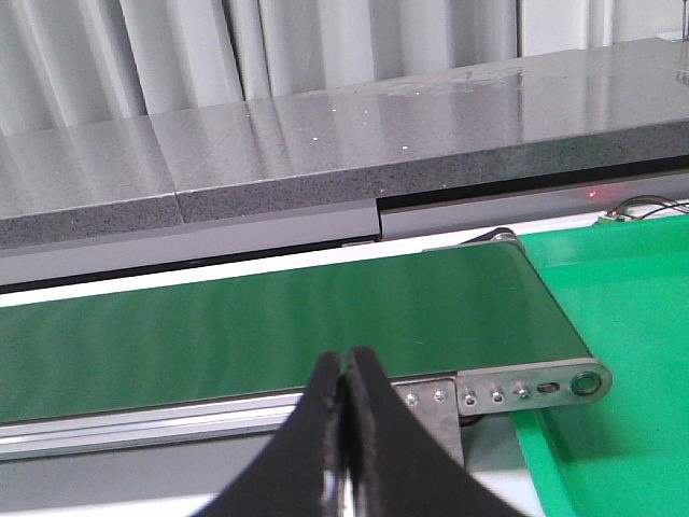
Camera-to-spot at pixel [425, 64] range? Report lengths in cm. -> 113.3 cm
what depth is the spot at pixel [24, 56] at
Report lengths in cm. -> 116.9 cm
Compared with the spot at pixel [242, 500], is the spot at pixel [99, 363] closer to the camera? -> No
